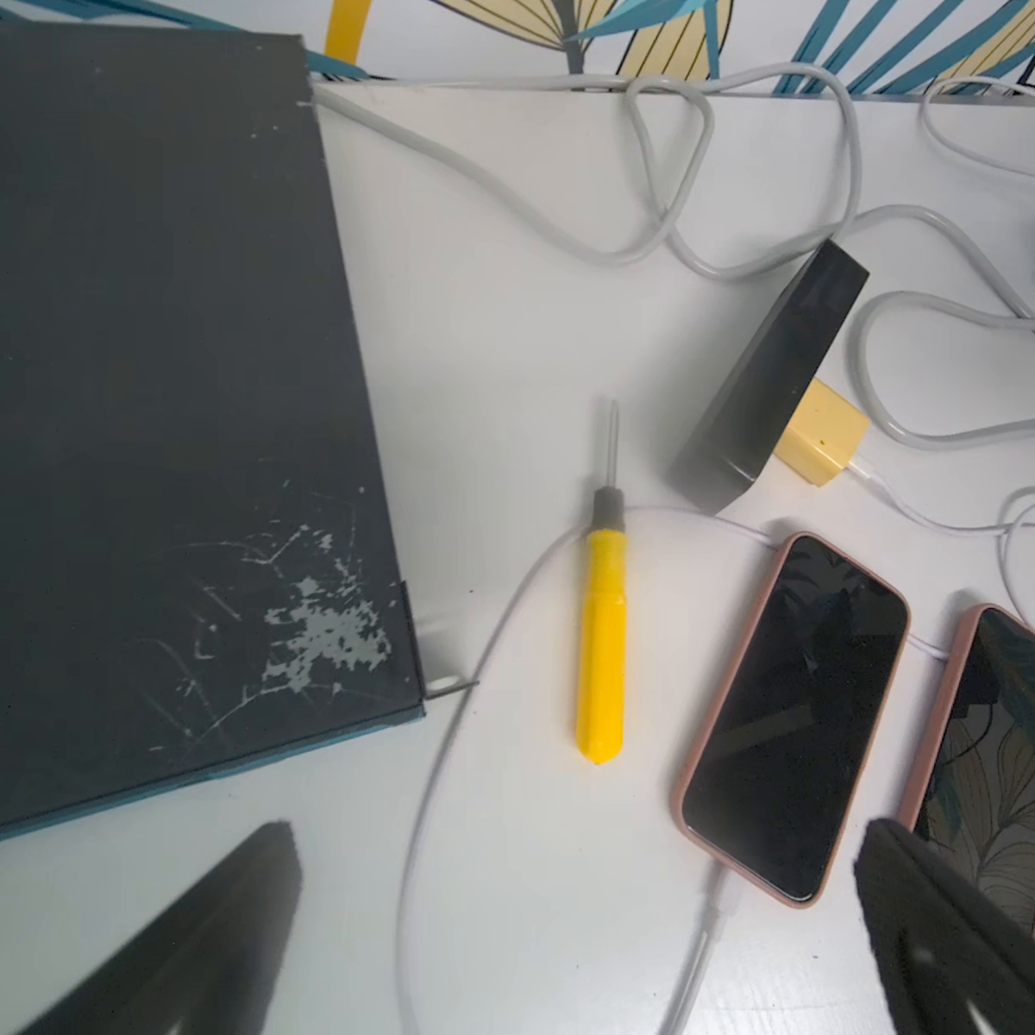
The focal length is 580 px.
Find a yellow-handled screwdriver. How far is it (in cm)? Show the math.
Pixel: (608, 544)
Edge pixels: (598, 763), (614, 400)
Apparent size = sqrt((614 - 598)**2 + (763 - 400)**2) = 363 px
Physical size ~ 16.6 cm
Distance = focal length * physical size / apparent size = 580 * 16.6 / 363 = 26.5 cm
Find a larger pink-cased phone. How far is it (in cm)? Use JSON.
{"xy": [775, 569], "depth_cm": 28.7}
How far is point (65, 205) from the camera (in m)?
0.213
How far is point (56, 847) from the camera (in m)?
0.200
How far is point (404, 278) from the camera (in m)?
0.302
